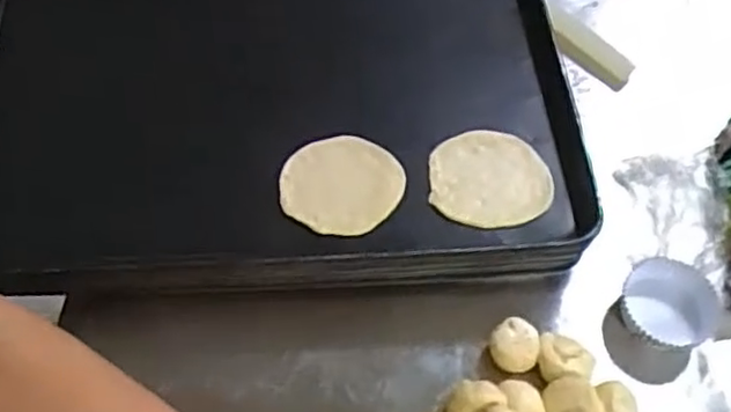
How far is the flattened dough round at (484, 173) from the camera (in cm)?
72.7
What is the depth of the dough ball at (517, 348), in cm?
67.0
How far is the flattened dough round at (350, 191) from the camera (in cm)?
71.3
